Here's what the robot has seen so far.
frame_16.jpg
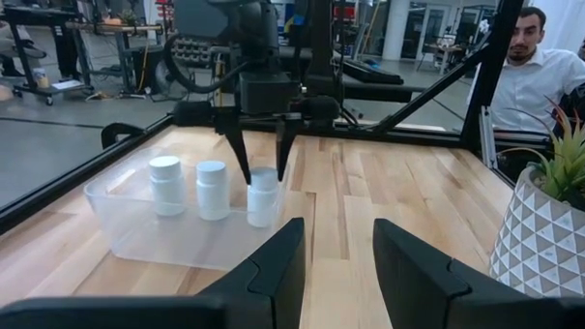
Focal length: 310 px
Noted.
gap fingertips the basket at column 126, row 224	11.3 inches
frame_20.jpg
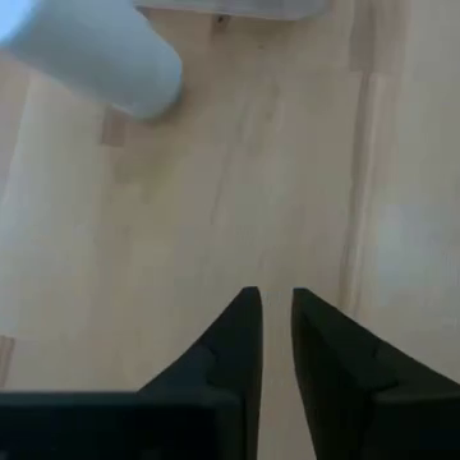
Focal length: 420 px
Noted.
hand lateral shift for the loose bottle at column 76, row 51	left by 2.6 inches
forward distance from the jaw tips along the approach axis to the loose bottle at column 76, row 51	2.2 inches
